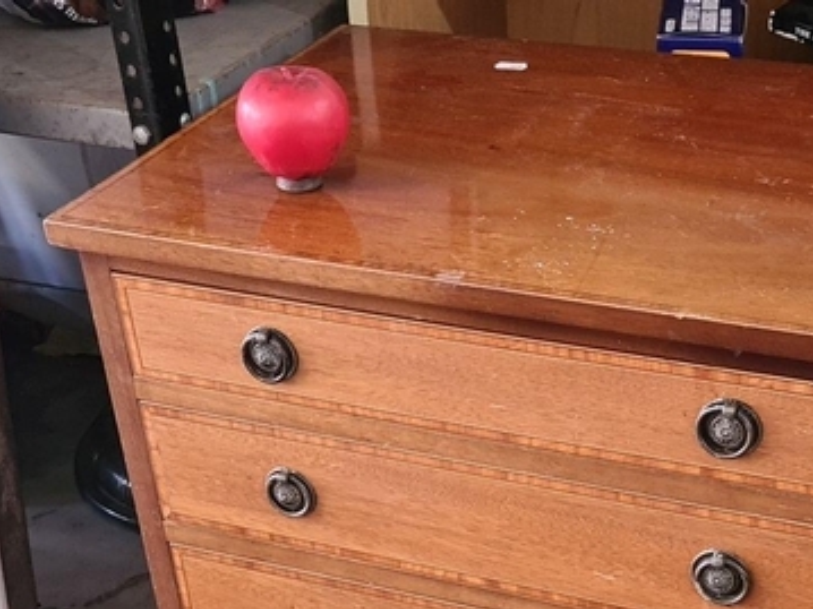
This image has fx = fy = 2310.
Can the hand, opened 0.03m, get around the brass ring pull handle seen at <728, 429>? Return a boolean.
False

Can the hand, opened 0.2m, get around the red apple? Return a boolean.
True

